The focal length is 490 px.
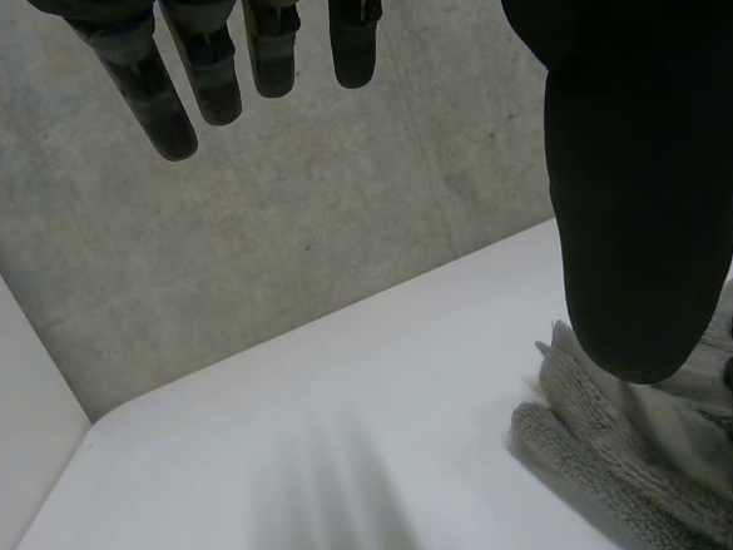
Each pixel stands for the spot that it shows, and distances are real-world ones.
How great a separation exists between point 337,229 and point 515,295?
10.49 inches

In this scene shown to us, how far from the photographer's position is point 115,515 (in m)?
0.411

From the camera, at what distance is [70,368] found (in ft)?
2.127

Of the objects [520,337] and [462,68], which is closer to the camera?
[520,337]

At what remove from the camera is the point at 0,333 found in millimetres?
546

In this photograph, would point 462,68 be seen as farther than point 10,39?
Yes

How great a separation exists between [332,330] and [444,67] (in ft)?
1.282

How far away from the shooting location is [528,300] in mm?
522

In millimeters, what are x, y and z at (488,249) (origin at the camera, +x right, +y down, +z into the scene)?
(180, -37, 729)

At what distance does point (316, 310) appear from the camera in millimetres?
705

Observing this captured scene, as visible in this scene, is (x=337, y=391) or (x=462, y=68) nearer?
(x=337, y=391)

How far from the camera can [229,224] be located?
2.149 feet

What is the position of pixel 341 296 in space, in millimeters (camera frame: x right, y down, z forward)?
(-36, 31, 709)

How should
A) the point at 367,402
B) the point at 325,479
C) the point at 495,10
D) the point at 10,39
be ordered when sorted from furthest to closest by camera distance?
the point at 495,10 > the point at 10,39 > the point at 367,402 > the point at 325,479

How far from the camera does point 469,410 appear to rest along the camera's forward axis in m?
0.376

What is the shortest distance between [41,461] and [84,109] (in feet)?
1.321

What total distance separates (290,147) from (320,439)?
0.395m

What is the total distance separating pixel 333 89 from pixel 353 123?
0.050 m

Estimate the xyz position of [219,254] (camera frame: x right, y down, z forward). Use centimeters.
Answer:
(-19.6, -2.7, 66.0)

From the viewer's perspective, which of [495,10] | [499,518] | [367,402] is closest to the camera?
[499,518]

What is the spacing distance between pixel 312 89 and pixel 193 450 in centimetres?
45.5

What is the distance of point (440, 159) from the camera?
70.2cm

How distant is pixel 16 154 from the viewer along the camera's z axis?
1.919ft
